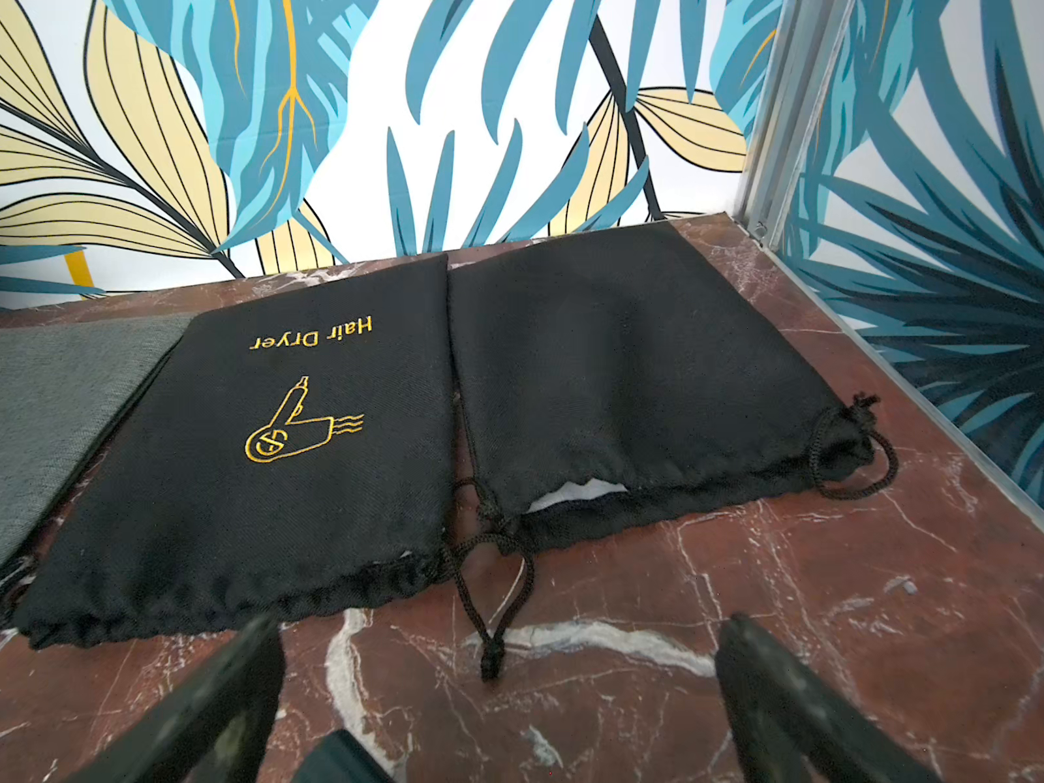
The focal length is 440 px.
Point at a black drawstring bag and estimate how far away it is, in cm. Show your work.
Location: (631, 382)
Edges: (464, 414), (795, 351)
Apparent span = √((795 - 464)² + (414 - 351)²) = 337 px
Real span ≈ 18.9 cm
Distance from the camera = focal length × real span / apparent span = 440 × 18.9 / 337 = 24.7 cm
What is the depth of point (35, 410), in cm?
31.1
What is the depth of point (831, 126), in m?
0.358
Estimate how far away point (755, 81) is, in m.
0.385
